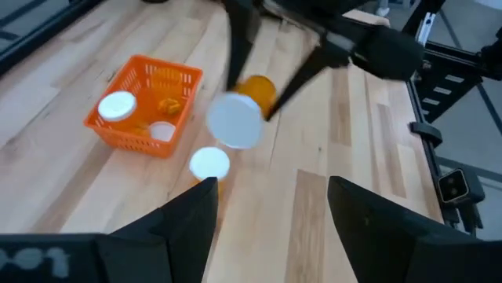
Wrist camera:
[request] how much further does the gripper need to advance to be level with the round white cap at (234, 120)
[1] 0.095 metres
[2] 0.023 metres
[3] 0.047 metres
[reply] 1
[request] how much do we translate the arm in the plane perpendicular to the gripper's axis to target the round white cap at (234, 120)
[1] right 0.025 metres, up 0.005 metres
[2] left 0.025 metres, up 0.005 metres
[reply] 2
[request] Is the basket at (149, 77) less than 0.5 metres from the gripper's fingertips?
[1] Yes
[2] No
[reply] 1
